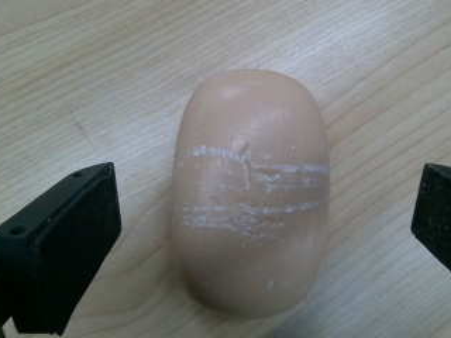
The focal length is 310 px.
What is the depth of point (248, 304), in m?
0.106
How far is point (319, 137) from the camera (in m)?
0.109
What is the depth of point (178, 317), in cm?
12.7
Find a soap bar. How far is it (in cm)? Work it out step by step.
Position in the image: (250, 190)
Opposite edges: (246, 316), (254, 71)
Span in pixels = √((254 − 246)² + (316 − 71)²) = 245 px
True span ≈ 8.8 cm
Depth = focal length × true span / span in pixels = 310 × 8.8 / 245 = 11.1 cm
